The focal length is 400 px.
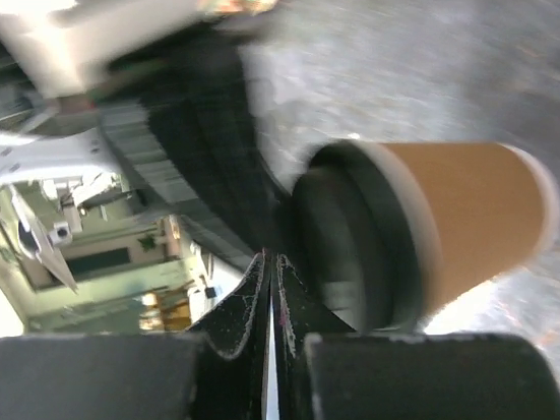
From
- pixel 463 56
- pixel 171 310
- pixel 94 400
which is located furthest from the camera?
pixel 171 310

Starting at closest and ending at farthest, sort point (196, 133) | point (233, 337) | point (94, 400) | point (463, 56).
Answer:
1. point (94, 400)
2. point (233, 337)
3. point (196, 133)
4. point (463, 56)

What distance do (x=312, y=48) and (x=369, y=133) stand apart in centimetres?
10.6

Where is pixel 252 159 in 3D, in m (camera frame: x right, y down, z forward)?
(-0.011, -0.020, 0.156)

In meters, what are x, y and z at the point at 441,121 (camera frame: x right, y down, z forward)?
(0.094, -0.052, 0.231)

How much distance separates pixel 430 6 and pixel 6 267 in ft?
19.61

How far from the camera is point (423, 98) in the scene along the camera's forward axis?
241mm

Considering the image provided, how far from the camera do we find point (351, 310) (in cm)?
15.0

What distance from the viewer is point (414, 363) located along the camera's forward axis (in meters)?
0.03

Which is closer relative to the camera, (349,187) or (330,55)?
(349,187)

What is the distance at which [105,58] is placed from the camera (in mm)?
127

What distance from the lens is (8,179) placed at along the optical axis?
16.90 inches

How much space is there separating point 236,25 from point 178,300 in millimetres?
5369

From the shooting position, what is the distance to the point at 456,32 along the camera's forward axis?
210mm

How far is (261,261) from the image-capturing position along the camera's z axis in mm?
132

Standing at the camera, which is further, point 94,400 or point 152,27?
point 152,27

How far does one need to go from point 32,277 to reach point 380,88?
6053 millimetres

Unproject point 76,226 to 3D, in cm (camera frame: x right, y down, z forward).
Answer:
(-52.6, 4.2, 102.1)

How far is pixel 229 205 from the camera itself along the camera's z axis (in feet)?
0.52

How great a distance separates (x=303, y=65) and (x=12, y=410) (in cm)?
37.1

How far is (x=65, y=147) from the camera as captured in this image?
46.7 centimetres

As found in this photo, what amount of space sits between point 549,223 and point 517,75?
0.07 metres

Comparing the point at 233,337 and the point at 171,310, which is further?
the point at 171,310
